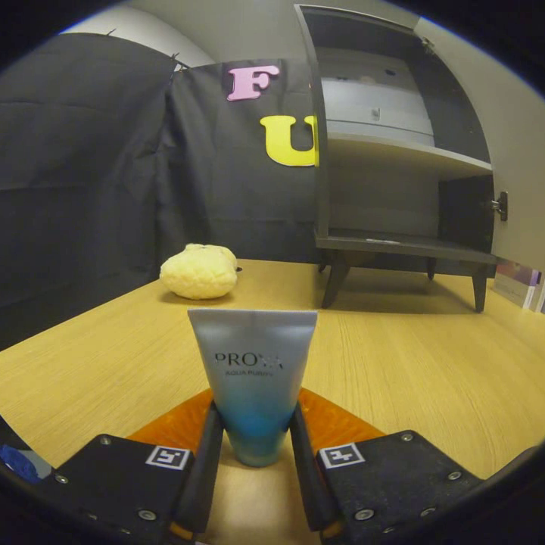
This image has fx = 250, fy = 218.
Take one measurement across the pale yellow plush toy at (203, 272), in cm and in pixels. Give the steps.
Physical span ≈ 13.4 cm
Opposite edges: (160, 269), (237, 275)
Span in the image = √((237 - 160)² + (275 - 269)²) = 77 px
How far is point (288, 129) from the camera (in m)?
0.840
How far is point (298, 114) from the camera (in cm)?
82.6
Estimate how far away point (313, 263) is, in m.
0.877
